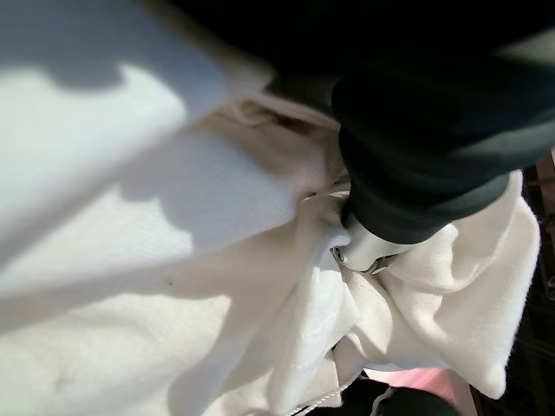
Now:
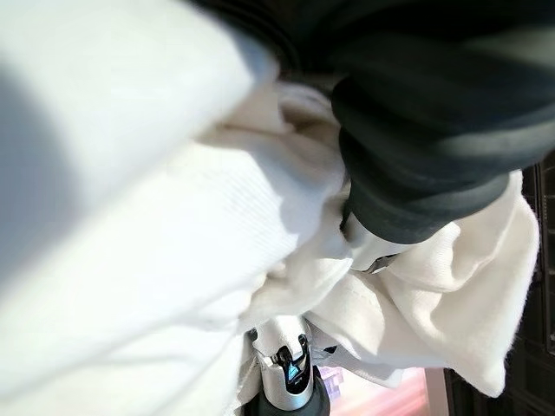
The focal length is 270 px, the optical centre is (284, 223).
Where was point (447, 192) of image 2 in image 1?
on the gripper
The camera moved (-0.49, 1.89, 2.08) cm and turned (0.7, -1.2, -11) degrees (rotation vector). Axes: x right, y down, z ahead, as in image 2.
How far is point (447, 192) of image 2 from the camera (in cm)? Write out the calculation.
Same point in image 1: it moves with the camera, so can't triangulate
Depth by eye: about 7.1 cm
